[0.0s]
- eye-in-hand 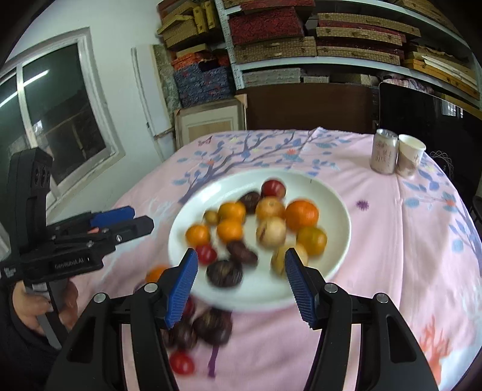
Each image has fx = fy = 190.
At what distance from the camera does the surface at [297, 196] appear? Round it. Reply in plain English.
The surface at [297, 196] lies at roughly 31 cm from the camera.
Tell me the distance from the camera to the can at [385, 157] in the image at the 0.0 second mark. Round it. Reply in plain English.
The can at [385, 157] in the image at the 0.0 second mark sits 30 cm from the camera.
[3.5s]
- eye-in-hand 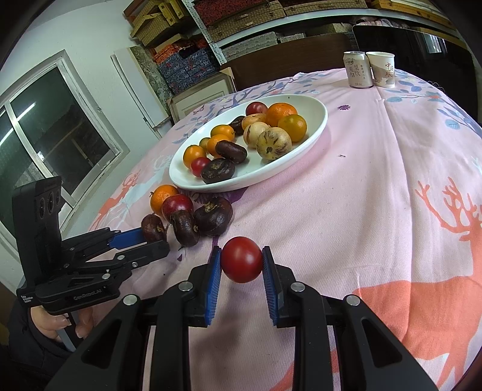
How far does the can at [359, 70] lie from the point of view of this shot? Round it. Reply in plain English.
The distance from the camera to the can at [359, 70] is 27 cm.
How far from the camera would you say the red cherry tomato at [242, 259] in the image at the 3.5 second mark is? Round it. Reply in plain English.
The range from the camera to the red cherry tomato at [242, 259] in the image at the 3.5 second mark is 11 cm.
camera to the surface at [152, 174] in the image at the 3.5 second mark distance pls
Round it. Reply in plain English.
Seen from the camera, the surface at [152, 174] in the image at the 3.5 second mark lies at a depth of 38 cm.
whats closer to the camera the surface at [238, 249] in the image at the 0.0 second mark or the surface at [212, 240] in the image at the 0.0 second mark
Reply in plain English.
Of the two, the surface at [238, 249] in the image at the 0.0 second mark and the surface at [212, 240] in the image at the 0.0 second mark, the one nearest the camera is the surface at [238, 249] in the image at the 0.0 second mark.
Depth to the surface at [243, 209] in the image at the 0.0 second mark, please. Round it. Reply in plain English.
Along the camera's viewing axis, the surface at [243, 209] in the image at the 0.0 second mark is 28 cm out.
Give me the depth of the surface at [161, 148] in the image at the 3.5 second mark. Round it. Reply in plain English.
Along the camera's viewing axis, the surface at [161, 148] in the image at the 3.5 second mark is 49 cm out.
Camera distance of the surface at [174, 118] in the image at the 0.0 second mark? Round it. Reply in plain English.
The distance from the camera to the surface at [174, 118] in the image at the 0.0 second mark is 139 cm.
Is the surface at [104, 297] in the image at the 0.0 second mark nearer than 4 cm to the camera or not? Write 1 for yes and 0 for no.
0
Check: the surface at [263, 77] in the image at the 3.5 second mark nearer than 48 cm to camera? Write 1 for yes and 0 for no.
0
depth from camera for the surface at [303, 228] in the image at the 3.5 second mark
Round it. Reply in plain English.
The camera is separated from the surface at [303, 228] in the image at the 3.5 second mark by 15 cm.
